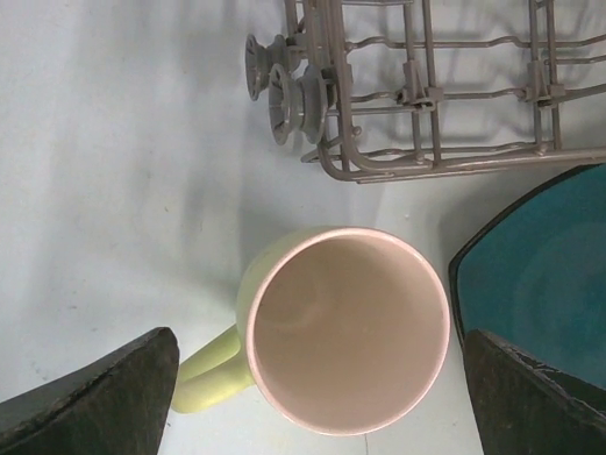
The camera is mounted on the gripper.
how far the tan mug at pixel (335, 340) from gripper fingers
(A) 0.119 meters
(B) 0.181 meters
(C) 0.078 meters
A

